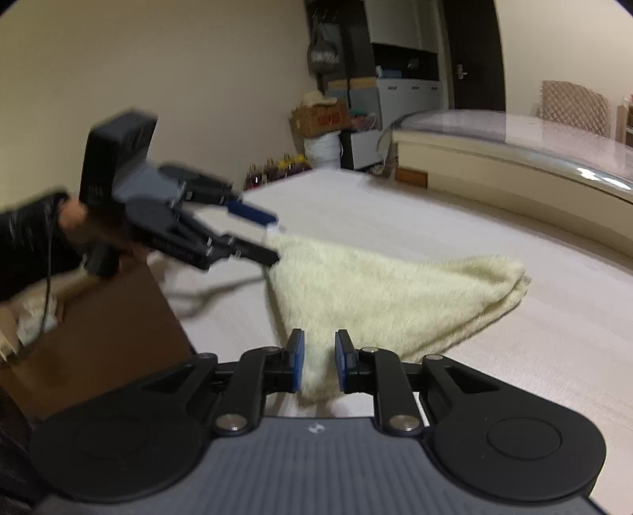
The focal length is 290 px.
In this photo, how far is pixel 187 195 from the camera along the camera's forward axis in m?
0.260

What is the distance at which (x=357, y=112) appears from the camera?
235.0 centimetres

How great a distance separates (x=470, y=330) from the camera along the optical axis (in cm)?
17.1

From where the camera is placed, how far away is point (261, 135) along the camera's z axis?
207.8 centimetres

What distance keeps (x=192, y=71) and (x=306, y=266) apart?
205.9 centimetres

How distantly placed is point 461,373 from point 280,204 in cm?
39.5

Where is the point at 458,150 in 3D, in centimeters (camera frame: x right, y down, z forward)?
(19.2, -16.2, 34.5)

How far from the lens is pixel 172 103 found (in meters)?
1.563

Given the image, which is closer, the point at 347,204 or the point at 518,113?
the point at 347,204

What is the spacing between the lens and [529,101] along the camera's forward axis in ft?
3.760

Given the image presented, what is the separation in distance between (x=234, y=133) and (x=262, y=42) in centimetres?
79.2

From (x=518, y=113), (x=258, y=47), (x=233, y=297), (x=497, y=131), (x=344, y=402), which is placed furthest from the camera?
(x=258, y=47)

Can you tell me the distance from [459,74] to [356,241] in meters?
3.516

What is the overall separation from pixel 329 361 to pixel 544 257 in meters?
0.255

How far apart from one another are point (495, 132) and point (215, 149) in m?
1.943

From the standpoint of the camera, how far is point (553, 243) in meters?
0.259

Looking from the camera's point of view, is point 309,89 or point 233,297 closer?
point 233,297

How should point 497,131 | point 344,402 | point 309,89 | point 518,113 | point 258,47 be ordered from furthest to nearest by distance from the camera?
point 309,89 > point 258,47 > point 518,113 > point 497,131 > point 344,402

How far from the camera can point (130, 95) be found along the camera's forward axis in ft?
4.446

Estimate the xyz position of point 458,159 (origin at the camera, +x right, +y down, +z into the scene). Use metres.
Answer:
(0.194, -0.152, 0.352)

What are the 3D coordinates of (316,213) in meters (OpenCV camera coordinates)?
(-0.002, -0.075, 0.389)

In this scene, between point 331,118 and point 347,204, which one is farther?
point 331,118

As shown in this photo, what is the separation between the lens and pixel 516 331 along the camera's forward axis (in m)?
0.174
